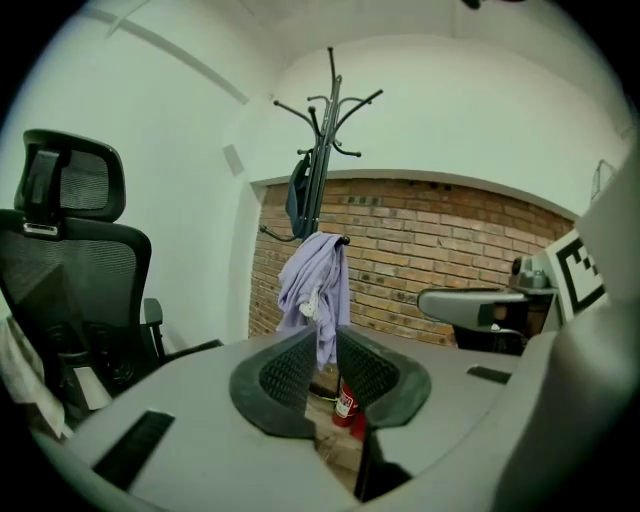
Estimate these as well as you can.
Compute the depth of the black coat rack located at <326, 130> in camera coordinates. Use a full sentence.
In this image, the depth of the black coat rack located at <326, 130> is roughly 392 mm.
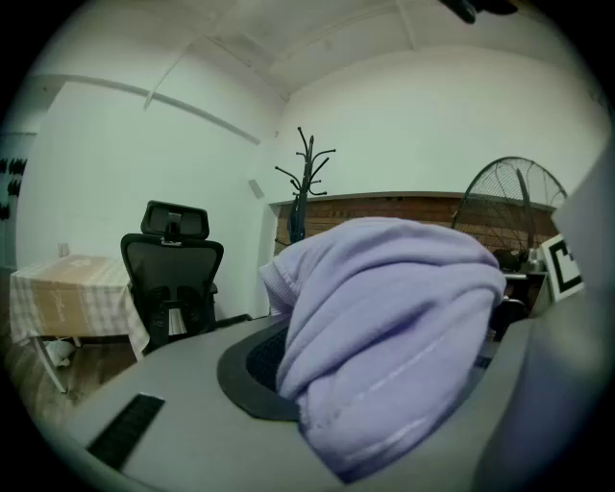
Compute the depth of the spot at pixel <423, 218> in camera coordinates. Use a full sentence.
In this image, the depth of the spot at pixel <423, 218> is roughly 772 mm.
